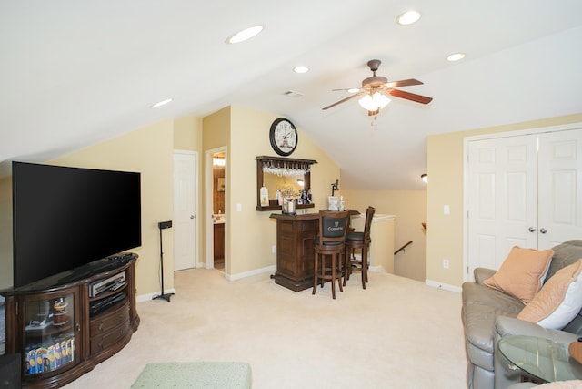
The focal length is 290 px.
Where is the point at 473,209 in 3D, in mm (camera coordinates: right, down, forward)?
(2467, 197, 3971)

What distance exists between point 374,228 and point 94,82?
4.65 meters

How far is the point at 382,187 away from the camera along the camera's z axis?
6.45 m

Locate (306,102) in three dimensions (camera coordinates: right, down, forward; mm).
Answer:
(230, -1408, 4500)

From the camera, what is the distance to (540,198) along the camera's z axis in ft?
11.3

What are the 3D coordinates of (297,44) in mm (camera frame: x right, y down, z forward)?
(54, -1177, 2303)

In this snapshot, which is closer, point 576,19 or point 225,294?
point 576,19

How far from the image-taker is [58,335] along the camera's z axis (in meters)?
2.22

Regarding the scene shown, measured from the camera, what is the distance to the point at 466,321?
2184 millimetres

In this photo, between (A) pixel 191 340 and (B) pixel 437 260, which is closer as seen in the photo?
(A) pixel 191 340

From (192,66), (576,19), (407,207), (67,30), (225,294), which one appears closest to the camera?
(67,30)

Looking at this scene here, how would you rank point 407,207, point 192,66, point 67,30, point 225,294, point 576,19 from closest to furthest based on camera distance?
1. point 67,30
2. point 192,66
3. point 576,19
4. point 225,294
5. point 407,207

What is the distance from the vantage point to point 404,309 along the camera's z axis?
3488 millimetres

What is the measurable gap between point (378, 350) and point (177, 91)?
2.78m

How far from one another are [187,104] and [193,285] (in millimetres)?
2623

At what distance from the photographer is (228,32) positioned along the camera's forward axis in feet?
4.99

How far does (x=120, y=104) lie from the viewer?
1.99 m

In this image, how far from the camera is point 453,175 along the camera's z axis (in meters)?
4.12

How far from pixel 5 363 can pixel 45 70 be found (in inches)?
72.6

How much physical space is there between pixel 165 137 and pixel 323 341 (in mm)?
3073

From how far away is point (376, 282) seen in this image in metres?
4.45

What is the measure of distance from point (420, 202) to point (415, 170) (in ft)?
3.42

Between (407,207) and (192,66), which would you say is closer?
(192,66)
